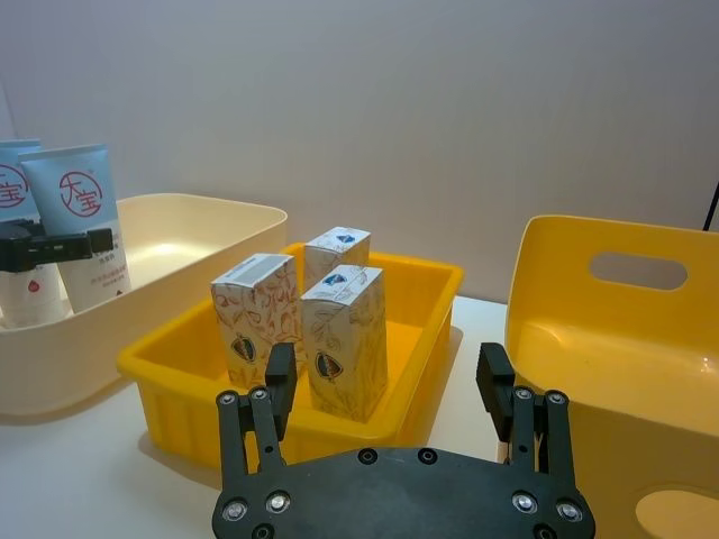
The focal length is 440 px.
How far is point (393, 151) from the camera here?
49.1cm

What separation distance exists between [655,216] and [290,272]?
1.148 feet

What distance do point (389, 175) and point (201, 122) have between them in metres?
0.265

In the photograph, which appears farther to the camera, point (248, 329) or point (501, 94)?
point (501, 94)

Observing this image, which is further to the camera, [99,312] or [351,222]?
[351,222]

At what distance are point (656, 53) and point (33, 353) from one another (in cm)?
53.6

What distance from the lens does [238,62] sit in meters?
0.521

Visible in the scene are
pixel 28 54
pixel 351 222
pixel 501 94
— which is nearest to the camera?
pixel 501 94

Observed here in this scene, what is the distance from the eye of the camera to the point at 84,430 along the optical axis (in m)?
0.307

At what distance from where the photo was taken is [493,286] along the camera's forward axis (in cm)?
50.6

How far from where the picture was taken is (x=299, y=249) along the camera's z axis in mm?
453

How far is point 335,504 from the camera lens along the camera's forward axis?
0.107 metres

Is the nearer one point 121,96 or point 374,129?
point 374,129

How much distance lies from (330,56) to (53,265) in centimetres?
35.5

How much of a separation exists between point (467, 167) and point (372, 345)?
24.9 cm

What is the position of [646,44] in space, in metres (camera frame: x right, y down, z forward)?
(0.245, -0.193, 0.375)

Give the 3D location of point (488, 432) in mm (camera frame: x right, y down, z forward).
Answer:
(92, 119, 320)

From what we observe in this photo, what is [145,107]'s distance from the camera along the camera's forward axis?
601 millimetres

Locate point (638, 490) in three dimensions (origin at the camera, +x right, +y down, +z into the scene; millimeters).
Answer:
(110, 88, 174)

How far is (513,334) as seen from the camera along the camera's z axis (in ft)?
1.380

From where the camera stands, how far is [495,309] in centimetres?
49.7

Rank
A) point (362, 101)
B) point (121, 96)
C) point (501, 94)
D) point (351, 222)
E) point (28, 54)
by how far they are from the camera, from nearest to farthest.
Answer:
1. point (501, 94)
2. point (362, 101)
3. point (351, 222)
4. point (121, 96)
5. point (28, 54)

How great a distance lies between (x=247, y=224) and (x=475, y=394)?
0.368 meters
